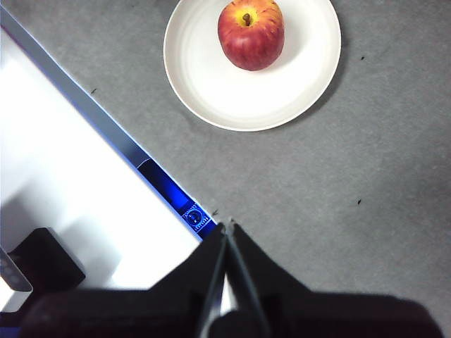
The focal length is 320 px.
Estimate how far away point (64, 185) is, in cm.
39.1
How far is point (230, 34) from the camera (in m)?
0.322
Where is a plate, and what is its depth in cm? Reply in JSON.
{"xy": [232, 98], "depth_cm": 37.6}
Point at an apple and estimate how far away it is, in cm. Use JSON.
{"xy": [251, 28], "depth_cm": 31.5}
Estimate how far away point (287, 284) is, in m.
0.083
